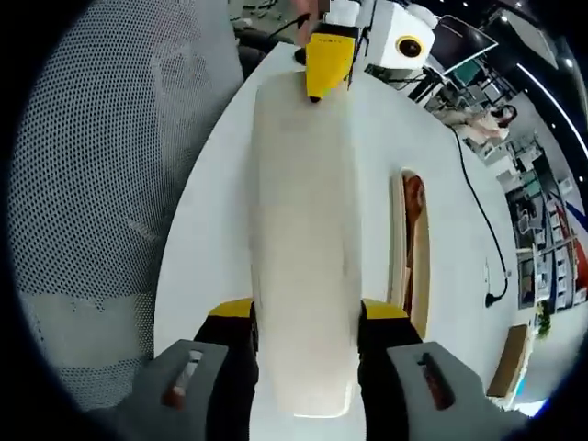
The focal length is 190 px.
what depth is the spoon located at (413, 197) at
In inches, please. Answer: The camera is 9.2 inches from the spoon located at (413, 197).
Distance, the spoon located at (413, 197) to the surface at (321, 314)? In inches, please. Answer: I get 8.5 inches.
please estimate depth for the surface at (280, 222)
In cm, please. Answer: Roughly 9.3 centimeters from the viewpoint.
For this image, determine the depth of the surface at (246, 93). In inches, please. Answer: Its depth is about 9.4 inches.
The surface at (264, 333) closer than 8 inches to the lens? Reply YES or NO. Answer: YES
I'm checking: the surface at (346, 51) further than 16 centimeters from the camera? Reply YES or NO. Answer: NO
